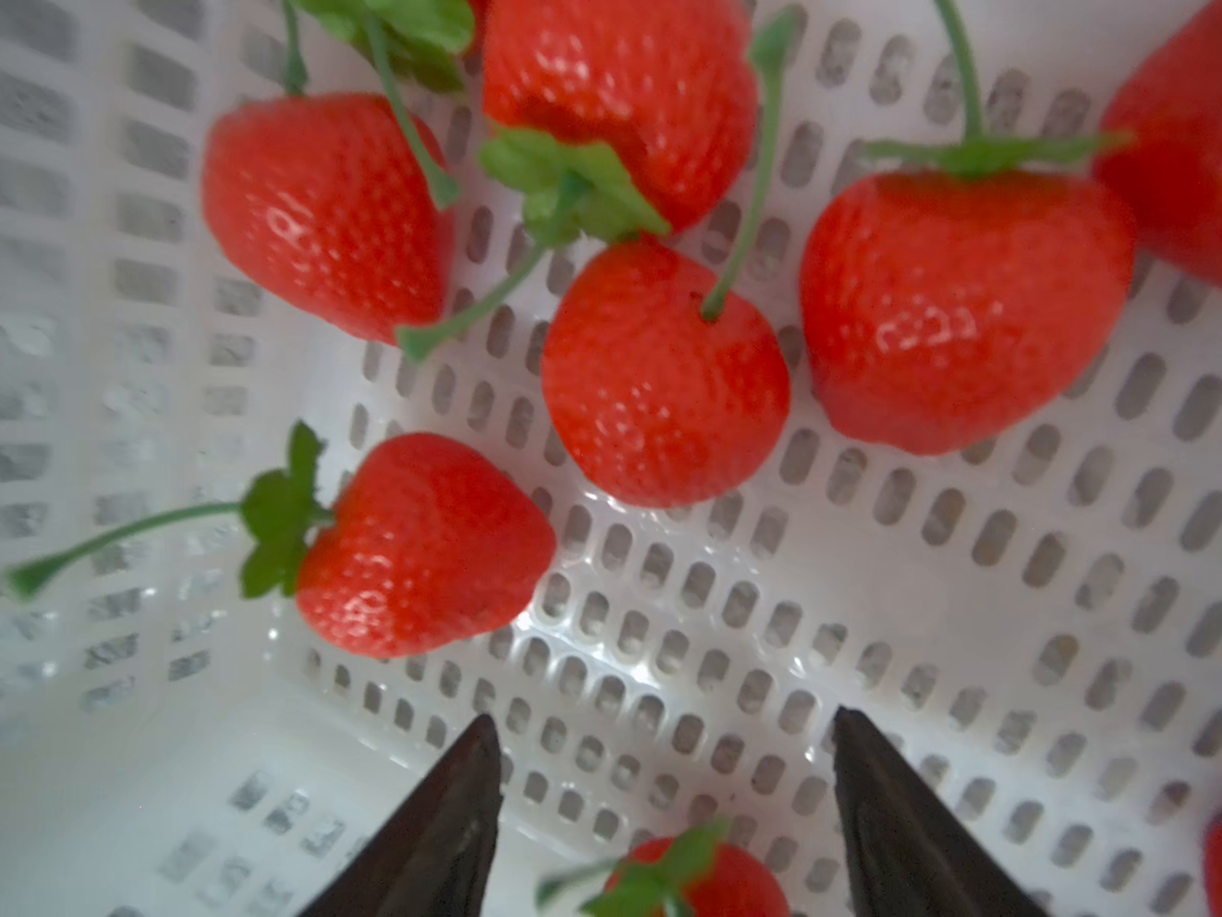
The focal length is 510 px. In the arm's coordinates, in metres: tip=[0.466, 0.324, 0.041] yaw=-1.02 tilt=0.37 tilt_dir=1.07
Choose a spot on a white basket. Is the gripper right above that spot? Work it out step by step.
White basket: pixel (1123, 605)
Where the gripper would land: (697, 666)
Gap right in the image ≈ 0.081 m
Gap up in the image ≈ 0.024 m
Image right, in the arm's axes = (cos(yaw), sin(yaw)) = (cos(-1.02), sin(-1.02)) = (0.523, -0.852)
Image up, in the arm's axes = (-sin(yaw), cos(yaw)) = (0.852, 0.523)
Move = gap right × image right + gap up × image up = 0.081 × (0.523, -0.852) + 0.024 × (0.852, 0.523) = (0.063, -0.056) m
Goal = tip + move = (0.466, 0.324) + (0.063, -0.056) = (0.529, 0.268) m
Length of the move = √(0.063² + (-0.056)²) = 0.084 m
Lined up (within 0.02 m)? 0.084 ≥ 0.02, so no
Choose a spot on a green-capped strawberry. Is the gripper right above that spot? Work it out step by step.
Green-capped strawberry: pixel (965, 271)
Where the gripper would land: (697, 666)
Gap right in the image ≈ 0.038 m
Gap up in the image ≈ 0.075 m
Image right, in the arm's axes = (cos(yaw), sin(yaw)) = (cos(-1.02), sin(-1.02)) = (0.523, -0.852)
Image up, in the arm's axes = (-sin(yaw), cos(yaw)) = (0.852, 0.523)
Move = gap right × image right + gap up × image up = 0.038 × (0.523, -0.852) + 0.075 × (0.852, 0.523) = (0.084, 0.007) m
Goal = tip + move = (0.466, 0.324) + (0.084, 0.007) = (0.550, 0.331) m
Length of the move = √(0.084² + 0.007²) = 0.084 m
Lined up (within 0.02 m)? 0.084 ≥ 0.02, so no
